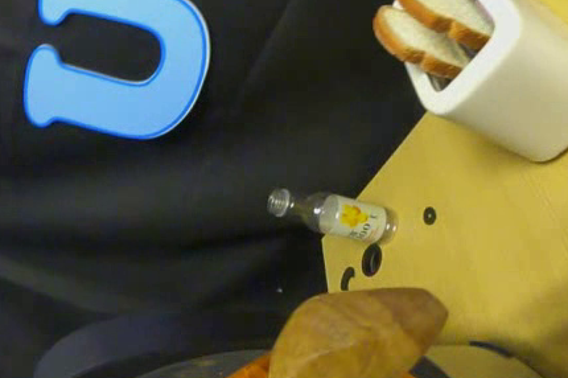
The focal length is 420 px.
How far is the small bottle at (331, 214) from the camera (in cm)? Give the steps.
Physical size ≈ 19.2 cm
Opposite edges: (268, 201), (394, 228)
Size in pixels = √((394 - 268)² + (228 - 201)²) = 129 px
Distance from the camera = focal length × physical size / size in pixels = 420 × 19.2 / 129 = 62.5 cm
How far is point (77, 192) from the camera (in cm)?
72.0
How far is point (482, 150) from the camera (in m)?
0.49
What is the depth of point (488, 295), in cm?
40.7
